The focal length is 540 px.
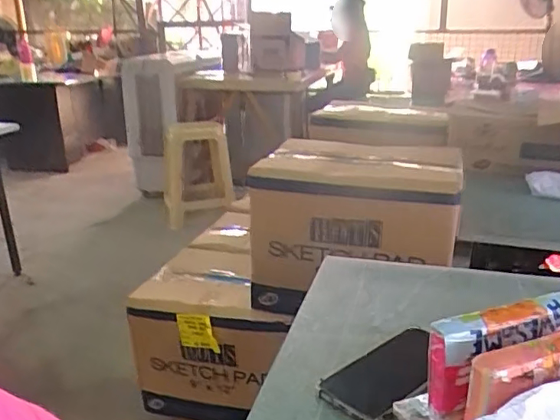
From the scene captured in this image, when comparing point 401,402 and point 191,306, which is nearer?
point 401,402

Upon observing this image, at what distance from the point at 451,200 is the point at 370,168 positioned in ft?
0.819

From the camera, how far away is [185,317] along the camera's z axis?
1461 mm

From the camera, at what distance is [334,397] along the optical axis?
54.0 cm

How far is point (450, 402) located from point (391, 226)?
2.665ft

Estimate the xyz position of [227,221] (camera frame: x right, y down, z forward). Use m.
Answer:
(-0.194, 0.042, 2.034)

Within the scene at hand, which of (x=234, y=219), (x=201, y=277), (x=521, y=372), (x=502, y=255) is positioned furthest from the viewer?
(x=234, y=219)

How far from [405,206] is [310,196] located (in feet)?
0.713

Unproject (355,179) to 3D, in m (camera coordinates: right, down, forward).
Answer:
(0.179, -0.072, 1.290)

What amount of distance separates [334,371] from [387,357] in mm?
59

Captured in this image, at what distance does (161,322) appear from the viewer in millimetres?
1497

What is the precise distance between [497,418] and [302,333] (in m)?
0.311

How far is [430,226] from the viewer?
125.4 cm

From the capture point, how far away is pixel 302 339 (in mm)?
654

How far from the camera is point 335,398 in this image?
1.763 ft

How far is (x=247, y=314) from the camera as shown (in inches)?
55.69

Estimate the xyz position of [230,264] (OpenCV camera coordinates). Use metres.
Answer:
(-0.163, 0.180, 1.787)

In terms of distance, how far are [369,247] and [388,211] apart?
0.313 feet

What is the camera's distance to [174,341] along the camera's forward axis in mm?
1521

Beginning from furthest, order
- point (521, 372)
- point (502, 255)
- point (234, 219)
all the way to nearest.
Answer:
point (234, 219)
point (502, 255)
point (521, 372)

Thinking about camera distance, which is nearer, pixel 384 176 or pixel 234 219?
pixel 384 176

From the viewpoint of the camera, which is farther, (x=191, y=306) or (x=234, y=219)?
(x=234, y=219)

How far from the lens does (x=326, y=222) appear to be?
4.092 ft
